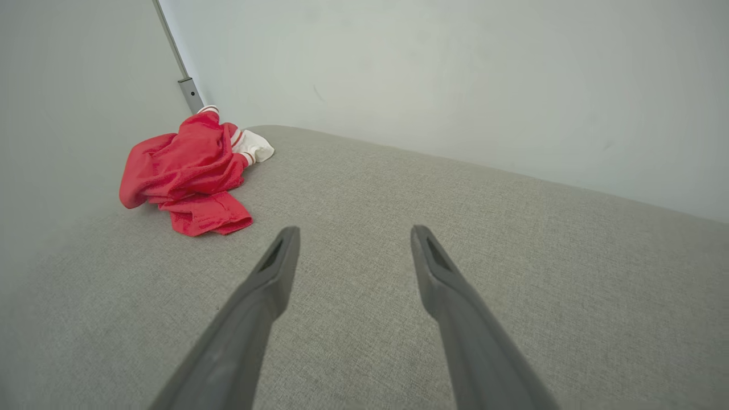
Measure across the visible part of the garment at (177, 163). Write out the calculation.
True size ≈ 14.7 cm
Opposite edges: (132, 150), (242, 182)
Size in pixels = √((242 - 132)² + (182 - 150)²) = 115 px
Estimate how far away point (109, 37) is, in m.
0.675
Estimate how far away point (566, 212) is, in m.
0.277
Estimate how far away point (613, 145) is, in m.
0.398
